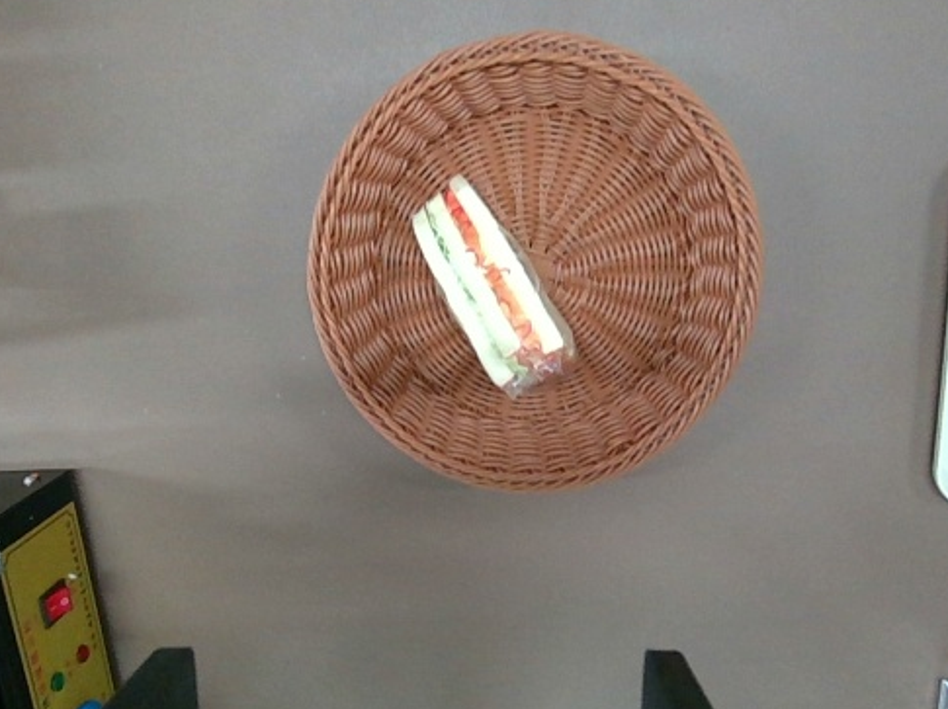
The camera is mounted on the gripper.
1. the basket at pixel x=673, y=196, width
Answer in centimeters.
about 28.8 centimeters
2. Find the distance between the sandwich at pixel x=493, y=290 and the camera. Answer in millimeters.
about 449 millimeters
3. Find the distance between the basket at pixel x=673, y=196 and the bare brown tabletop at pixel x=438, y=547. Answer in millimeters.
about 316 millimeters
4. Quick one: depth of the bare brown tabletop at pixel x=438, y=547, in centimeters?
about 60.4 centimeters
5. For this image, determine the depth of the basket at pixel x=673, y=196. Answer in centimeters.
about 51.3 centimeters
